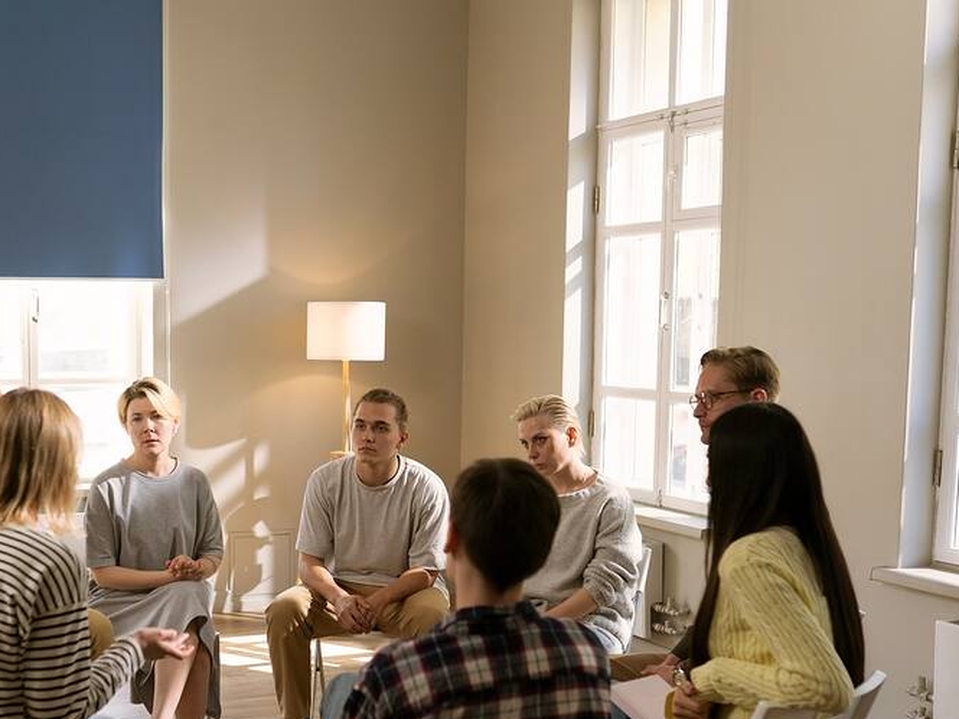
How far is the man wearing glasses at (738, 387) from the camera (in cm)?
390.0
